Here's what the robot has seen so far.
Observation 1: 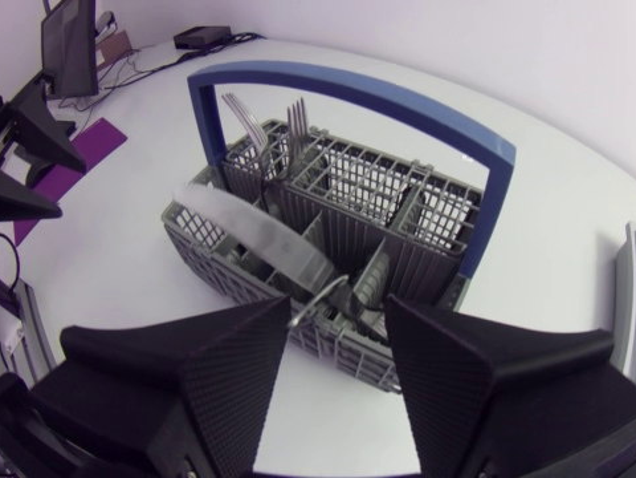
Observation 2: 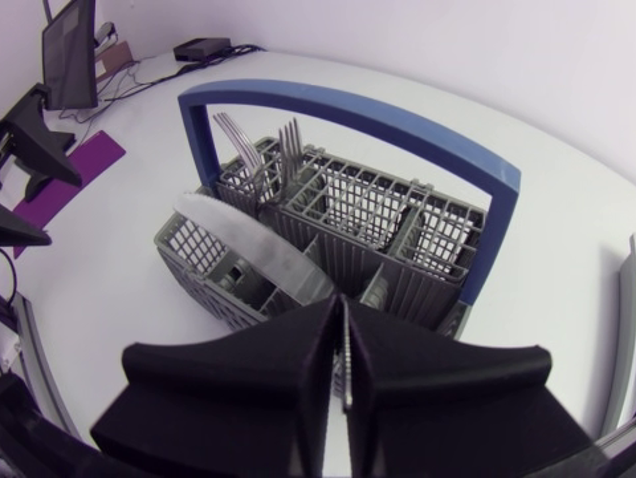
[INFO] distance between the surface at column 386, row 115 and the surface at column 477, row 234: 12.3 cm
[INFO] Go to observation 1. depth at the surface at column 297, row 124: 17.3 cm
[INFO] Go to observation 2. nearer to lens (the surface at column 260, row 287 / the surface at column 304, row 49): The surface at column 260, row 287
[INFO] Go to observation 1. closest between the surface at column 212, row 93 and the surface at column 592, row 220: The surface at column 212, row 93
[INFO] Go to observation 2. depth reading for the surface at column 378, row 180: 23.2 cm
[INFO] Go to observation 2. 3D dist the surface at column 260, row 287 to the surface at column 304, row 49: 78.2 cm
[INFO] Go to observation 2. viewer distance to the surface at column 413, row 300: 20.0 cm
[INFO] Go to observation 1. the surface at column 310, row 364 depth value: 26.1 cm
